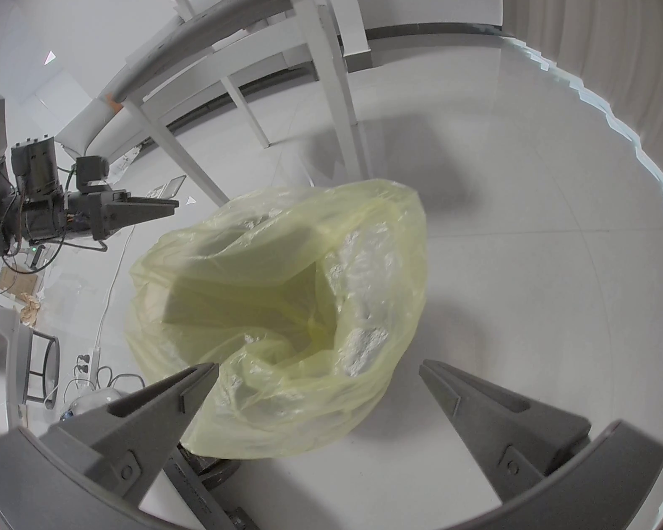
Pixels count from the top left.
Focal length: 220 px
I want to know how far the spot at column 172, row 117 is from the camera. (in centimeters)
102.0 cm.
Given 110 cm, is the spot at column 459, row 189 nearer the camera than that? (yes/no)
Yes
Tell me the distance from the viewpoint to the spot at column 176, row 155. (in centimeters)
It's roughly 34.6 cm from the lens.
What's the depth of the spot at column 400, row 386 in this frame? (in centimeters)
Maybe 32.6 cm.
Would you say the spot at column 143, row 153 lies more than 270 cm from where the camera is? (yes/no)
No
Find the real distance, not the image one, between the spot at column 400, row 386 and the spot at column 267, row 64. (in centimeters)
They're about 137.0 cm apart.
